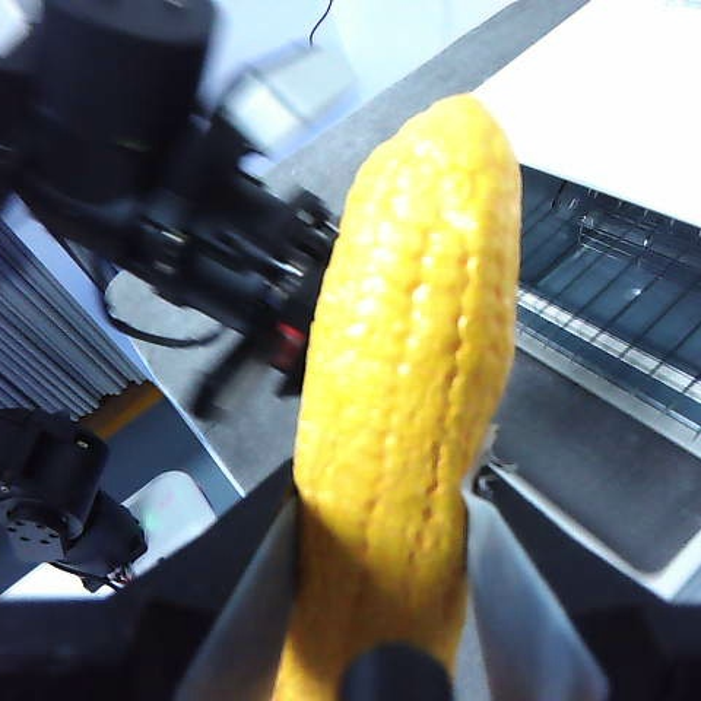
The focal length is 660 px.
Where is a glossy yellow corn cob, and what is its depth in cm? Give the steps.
Pixel: (411, 346)
Opposite edges: (305, 388), (493, 414)
Span in the image = √((493 - 305)² + (414 - 388)²) = 190 px
Actual span ≈ 3.2 cm
Distance = focal length × actual span / span in the image = 660 × 3.2 / 190 = 11.1 cm
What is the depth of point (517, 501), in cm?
11.1
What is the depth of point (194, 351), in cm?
69.6
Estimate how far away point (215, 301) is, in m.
0.291
